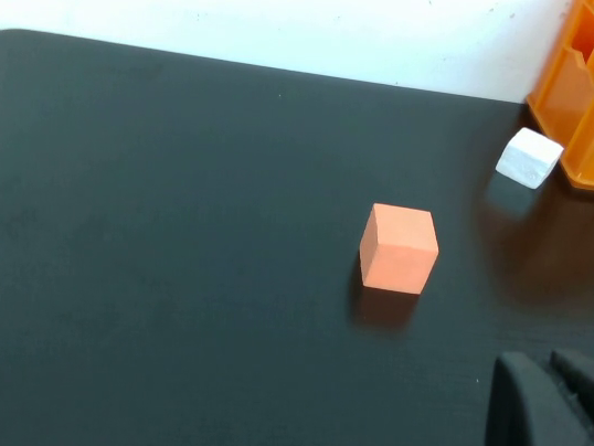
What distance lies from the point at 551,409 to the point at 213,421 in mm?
248

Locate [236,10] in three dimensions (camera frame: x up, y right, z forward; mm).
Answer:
(185, -52, 584)

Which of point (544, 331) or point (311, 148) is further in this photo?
point (311, 148)

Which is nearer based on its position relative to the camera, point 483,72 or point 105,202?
point 105,202

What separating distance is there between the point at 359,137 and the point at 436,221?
109 mm

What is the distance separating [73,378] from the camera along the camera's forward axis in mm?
320

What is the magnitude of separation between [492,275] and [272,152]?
0.597ft

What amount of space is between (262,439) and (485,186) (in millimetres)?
294

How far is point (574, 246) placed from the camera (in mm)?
479

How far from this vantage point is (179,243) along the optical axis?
1.332 ft

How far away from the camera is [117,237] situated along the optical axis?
40.0 cm

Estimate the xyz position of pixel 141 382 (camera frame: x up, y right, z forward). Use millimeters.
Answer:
(-78, -76, 325)

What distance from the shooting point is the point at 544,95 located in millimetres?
609

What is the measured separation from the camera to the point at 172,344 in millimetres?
346

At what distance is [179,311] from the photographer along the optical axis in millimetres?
364

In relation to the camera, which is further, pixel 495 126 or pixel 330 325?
pixel 495 126

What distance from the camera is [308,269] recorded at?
16.11 inches

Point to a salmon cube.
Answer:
[400, 247]
